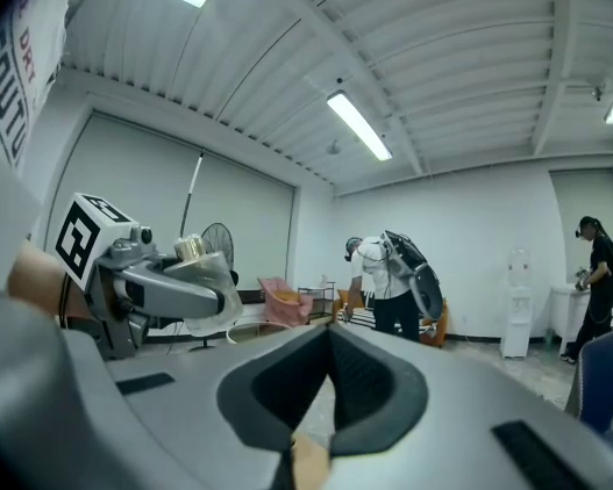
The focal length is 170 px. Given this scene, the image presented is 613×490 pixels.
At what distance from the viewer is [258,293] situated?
2.90 m

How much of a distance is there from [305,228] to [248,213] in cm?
107.3

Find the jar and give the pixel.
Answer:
(189, 249)

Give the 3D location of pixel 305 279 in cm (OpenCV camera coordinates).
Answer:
(-2.8, 64.3, 326.1)

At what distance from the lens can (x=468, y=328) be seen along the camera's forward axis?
71.32 inches

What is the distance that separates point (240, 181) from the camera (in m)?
2.69

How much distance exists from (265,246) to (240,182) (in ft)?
3.73

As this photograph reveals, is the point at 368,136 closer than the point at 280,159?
Yes

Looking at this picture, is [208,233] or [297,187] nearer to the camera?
[208,233]

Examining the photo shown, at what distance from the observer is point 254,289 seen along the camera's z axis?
283.9 centimetres

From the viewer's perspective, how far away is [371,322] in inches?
90.54

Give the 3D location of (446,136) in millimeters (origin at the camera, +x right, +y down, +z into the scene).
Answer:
(1915, -1534, 1729)

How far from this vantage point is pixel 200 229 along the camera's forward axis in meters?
2.31

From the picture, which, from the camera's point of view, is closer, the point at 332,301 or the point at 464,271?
the point at 464,271

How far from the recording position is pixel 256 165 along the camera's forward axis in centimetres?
270.0

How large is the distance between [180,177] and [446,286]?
417.0 centimetres

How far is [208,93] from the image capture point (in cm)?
159.4

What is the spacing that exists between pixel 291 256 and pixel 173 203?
6.660 ft
